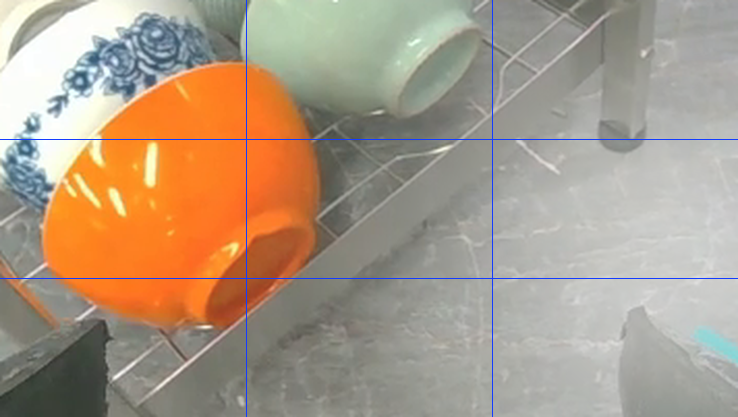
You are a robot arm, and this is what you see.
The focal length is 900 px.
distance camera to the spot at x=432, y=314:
40.8 cm
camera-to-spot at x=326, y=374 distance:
40.1 cm
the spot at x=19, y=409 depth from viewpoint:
11.0 cm
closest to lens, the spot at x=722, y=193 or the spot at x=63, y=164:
the spot at x=63, y=164
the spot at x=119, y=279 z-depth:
31.8 cm
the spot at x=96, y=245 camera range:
31.1 cm
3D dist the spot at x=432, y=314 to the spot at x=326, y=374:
5.5 cm
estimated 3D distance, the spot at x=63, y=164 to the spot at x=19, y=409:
25.8 cm
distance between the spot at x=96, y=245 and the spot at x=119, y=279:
1.5 cm
